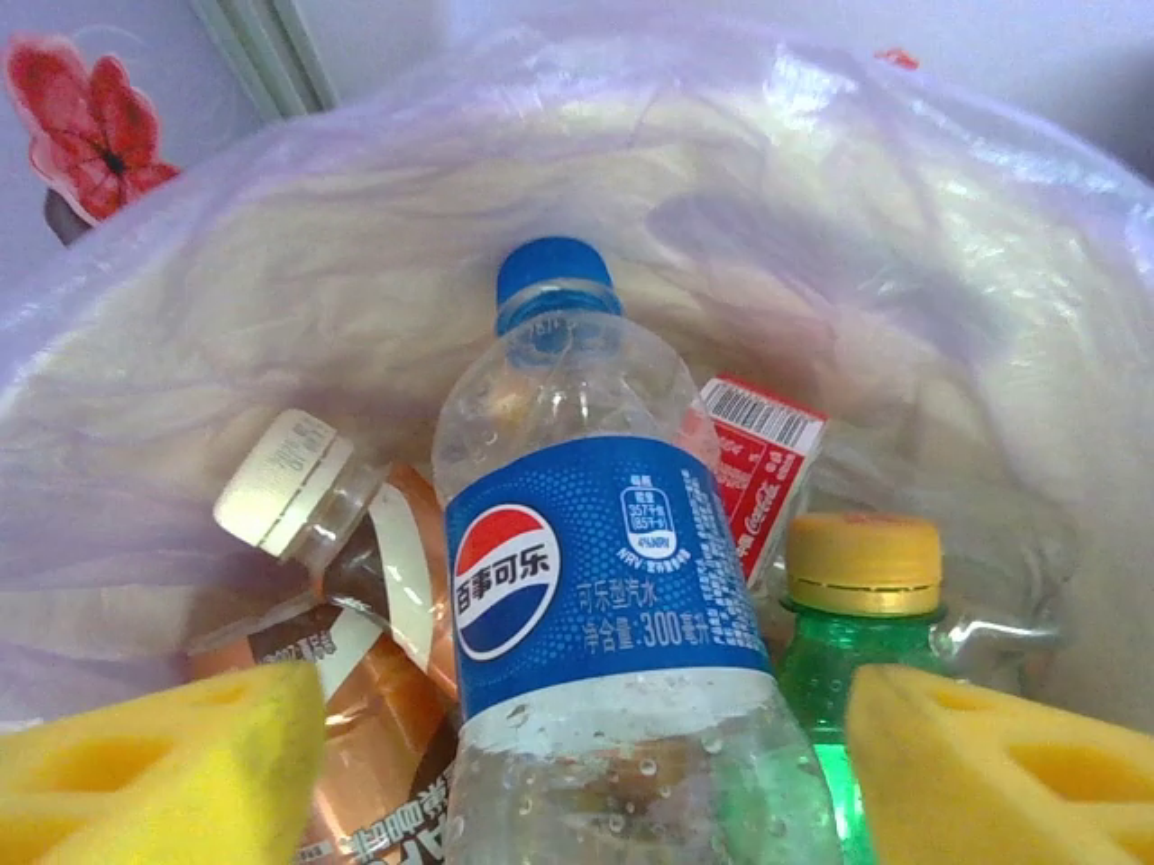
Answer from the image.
Prompt: If I poke the right side of the blue cap at pixel (547, 260), as seen in the image, does it move closer to the yellow cap at pixel (851, 563)?
Response: no

Prompt: To approach the blue cap at pixel (547, 260) from the side facing the yellow cap at pixel (851, 563), do I come in from the right or left, in the camera view?
Response: right

Prompt: Cropping slivers off the image's lower edge, which object is lost sooner, the blue cap at pixel (547, 260) or the yellow cap at pixel (851, 563)?
Response: the yellow cap

